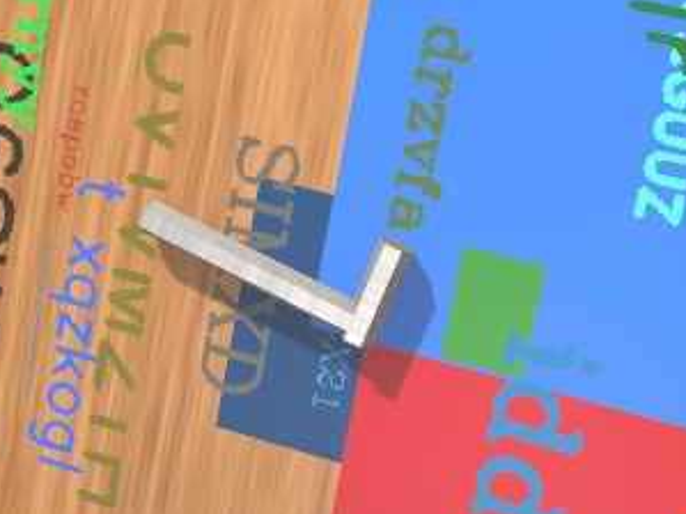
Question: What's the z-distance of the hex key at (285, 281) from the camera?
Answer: around 6.8 inches

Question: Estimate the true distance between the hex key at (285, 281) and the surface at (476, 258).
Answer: around 1.1 inches

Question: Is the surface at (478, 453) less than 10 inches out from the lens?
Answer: yes

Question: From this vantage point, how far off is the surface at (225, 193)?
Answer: around 7.0 inches

